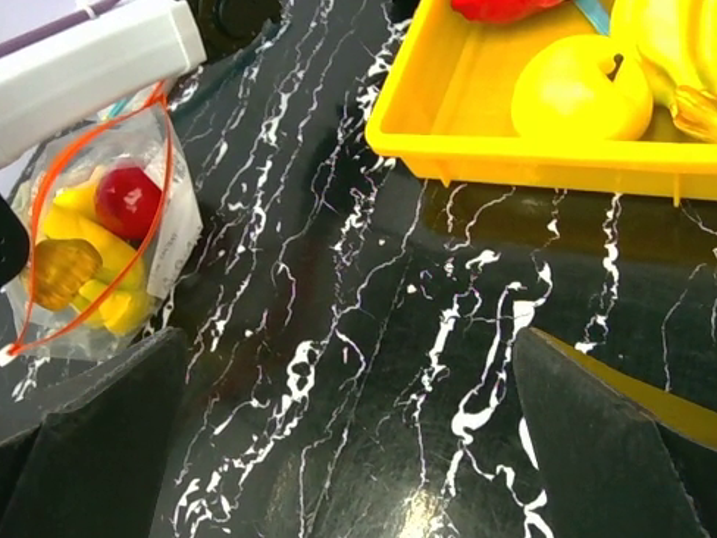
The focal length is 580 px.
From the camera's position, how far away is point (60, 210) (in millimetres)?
513

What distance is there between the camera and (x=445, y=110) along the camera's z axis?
0.456 metres

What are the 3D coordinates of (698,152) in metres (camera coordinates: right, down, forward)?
(0.172, -0.059, 0.290)

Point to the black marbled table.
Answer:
(365, 394)

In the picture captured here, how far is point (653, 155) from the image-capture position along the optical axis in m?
0.301

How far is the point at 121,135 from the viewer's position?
0.483 meters

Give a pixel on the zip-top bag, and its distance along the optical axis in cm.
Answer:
[100, 255], 46.6 cm

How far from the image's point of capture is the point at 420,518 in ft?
1.087

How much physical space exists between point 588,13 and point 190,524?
18.57 inches

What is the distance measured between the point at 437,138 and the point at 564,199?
94mm

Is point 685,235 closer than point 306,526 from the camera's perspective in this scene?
Yes

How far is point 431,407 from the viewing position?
0.358 m

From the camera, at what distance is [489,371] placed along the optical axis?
351mm

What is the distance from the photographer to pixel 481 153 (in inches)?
13.88

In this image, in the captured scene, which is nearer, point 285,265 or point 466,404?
point 466,404

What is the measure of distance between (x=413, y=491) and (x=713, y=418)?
277 millimetres

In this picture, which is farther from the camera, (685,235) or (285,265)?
(285,265)

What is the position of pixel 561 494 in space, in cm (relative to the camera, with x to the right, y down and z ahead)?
(4.2, 4.6, 11.7)

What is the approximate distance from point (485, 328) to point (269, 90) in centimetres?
35.1
